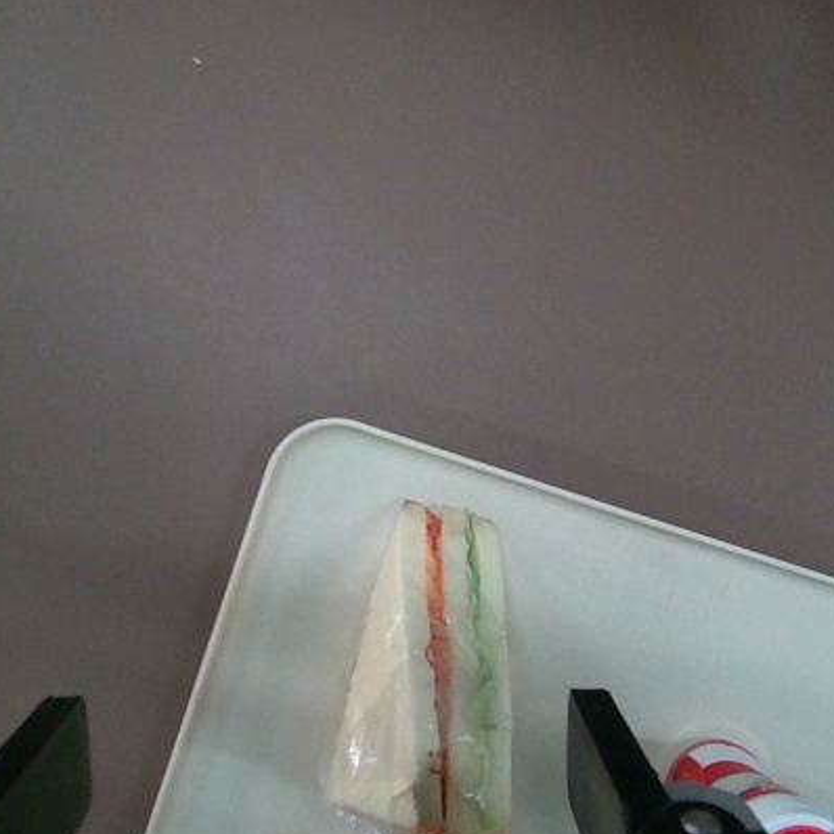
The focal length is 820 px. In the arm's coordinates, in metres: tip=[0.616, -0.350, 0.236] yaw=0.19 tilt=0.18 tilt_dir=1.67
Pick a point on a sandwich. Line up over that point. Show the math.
Sandwich: pixel (422, 765)
Spot straight below the gripper: (347, 522)
Offset right in the image ≈ 0.029 m
Offset up in the image ≈ -0.079 m
Image right, in the arm's axes = (cos(yaw), sin(yaw)) = (cos(0.19), sin(0.19)) = (0.982, 0.189)
Image up, in the arm's axes = (-sin(yaw), cos(yaw)) = (-0.189, 0.982)
Move = offset right × image right + offset up × image up = 0.029 × (0.982, 0.189) + (-0.079) × (-0.189, 0.982) = (0.043, -0.072) m
Goal = tip + move = (0.616, -0.350) + (0.043, -0.072) = (0.659, -0.422) m
Distance to move = √(0.043² + (-0.072)²) = 0.084 m
Lined up already (within 0.02 m)? 0.084 ≥ 0.02, so no
